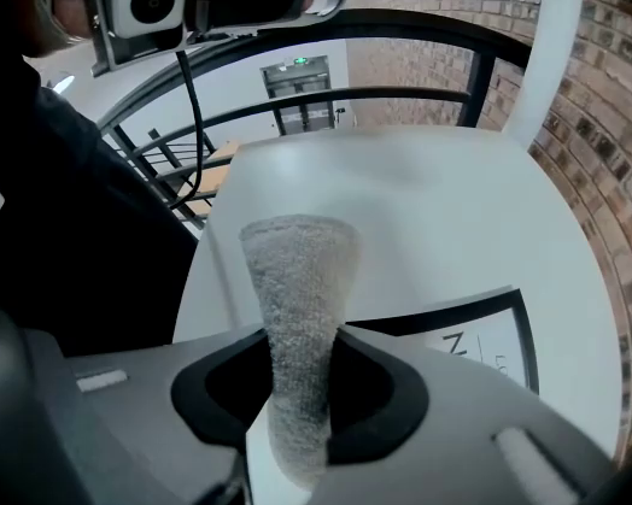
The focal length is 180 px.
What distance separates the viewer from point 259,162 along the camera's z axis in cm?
27.1

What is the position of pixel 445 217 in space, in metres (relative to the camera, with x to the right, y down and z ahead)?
(0.147, -0.037, 0.179)

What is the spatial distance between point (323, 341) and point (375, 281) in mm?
88

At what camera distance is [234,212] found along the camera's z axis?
0.222 m

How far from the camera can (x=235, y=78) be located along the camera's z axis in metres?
2.866

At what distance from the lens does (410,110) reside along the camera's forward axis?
109.9 centimetres

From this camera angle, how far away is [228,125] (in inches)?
136.35

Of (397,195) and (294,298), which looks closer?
(294,298)

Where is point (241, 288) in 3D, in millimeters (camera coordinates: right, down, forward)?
(-73, 37, 172)

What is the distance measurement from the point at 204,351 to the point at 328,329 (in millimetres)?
60

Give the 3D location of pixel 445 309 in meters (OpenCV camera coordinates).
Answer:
(0.113, 0.051, 0.139)

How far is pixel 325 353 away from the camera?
0.089 m

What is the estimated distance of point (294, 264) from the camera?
0.096 m

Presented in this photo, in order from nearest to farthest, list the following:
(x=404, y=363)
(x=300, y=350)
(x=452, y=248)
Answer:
(x=404, y=363)
(x=300, y=350)
(x=452, y=248)

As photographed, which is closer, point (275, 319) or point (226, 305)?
point (275, 319)

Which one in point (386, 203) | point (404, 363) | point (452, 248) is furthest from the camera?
point (386, 203)

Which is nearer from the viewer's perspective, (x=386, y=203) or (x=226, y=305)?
(x=226, y=305)

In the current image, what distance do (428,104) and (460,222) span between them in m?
1.256

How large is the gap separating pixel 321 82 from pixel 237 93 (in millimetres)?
2122

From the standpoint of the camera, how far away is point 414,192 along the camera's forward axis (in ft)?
0.659

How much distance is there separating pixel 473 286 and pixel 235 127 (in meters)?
5.021

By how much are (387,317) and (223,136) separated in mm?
5037

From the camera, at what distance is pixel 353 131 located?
280mm
